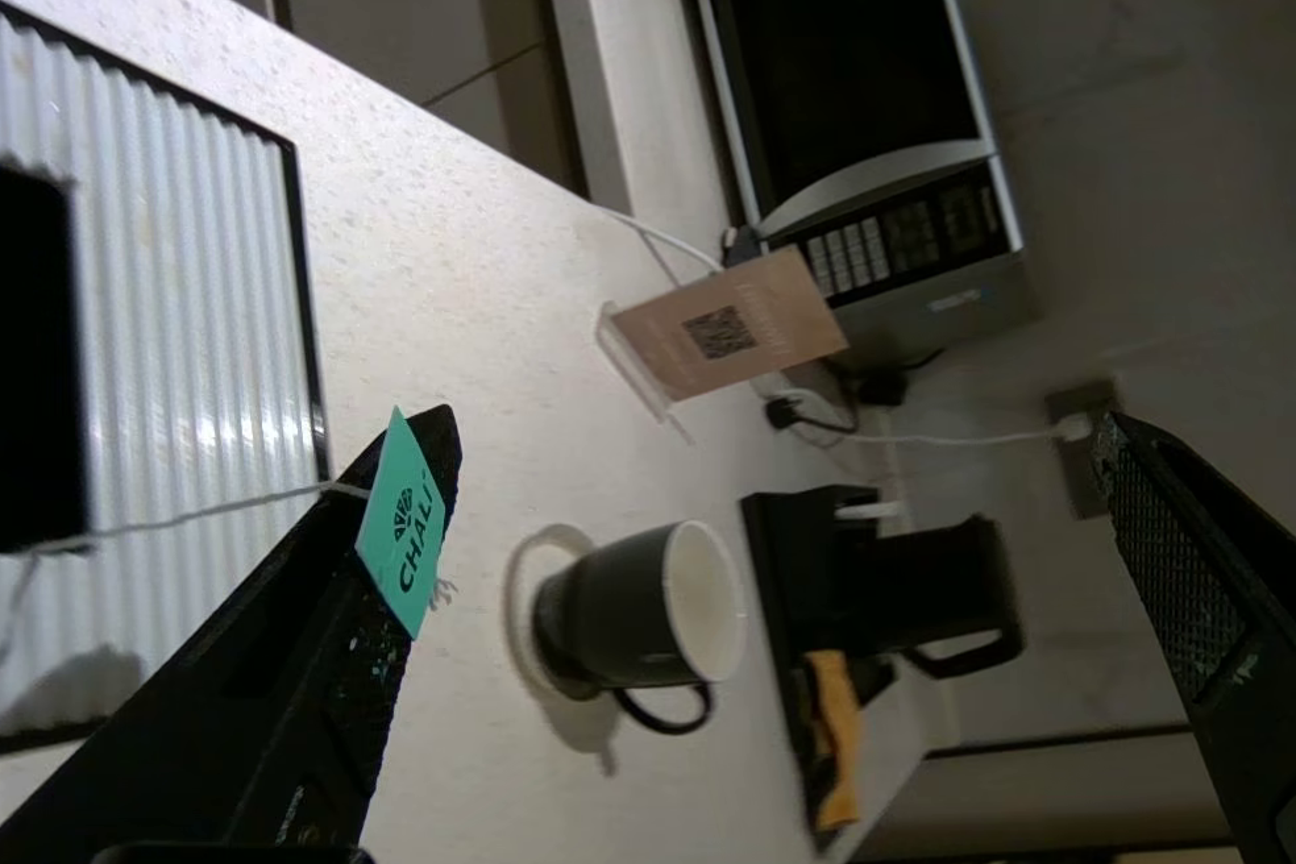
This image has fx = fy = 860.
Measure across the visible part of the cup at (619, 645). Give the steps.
Physical span ≈ 12.1 cm
Endpoints: (545, 668), (745, 608)
Span in the image = √((745 − 545)² + (668 − 608)²) = 209 px
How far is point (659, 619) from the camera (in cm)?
43.9
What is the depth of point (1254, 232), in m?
1.04
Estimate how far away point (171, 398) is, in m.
0.16
